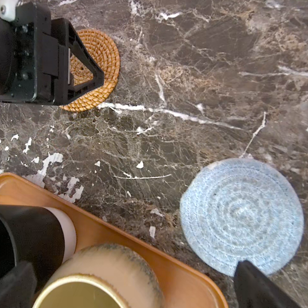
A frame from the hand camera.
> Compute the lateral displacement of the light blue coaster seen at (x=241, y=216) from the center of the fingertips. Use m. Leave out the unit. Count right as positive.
0.106
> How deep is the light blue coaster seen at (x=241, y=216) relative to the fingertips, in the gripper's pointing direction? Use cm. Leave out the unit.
9.6
